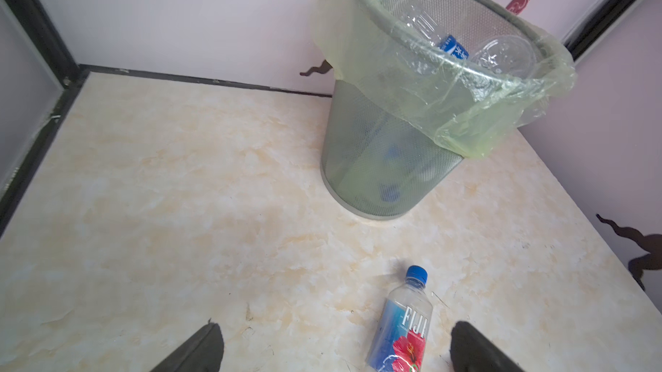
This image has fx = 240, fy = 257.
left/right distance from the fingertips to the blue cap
Probably 127 millimetres to the right.
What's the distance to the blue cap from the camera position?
367 millimetres from the camera.
